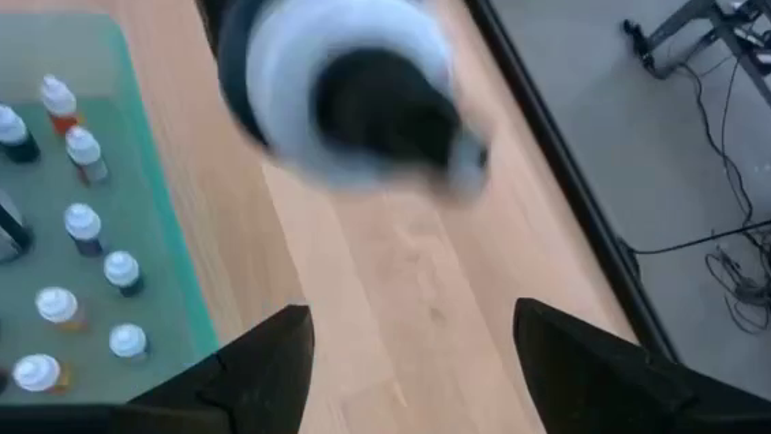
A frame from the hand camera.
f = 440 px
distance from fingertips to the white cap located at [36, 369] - 211 mm
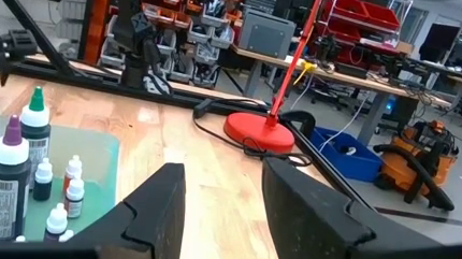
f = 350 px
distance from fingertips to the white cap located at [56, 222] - 256 mm
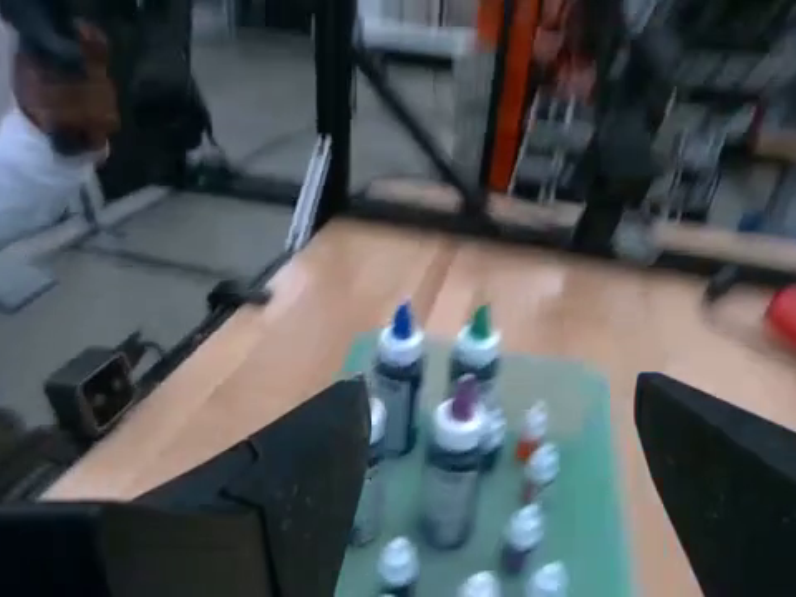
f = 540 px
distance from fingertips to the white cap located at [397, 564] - 206 mm
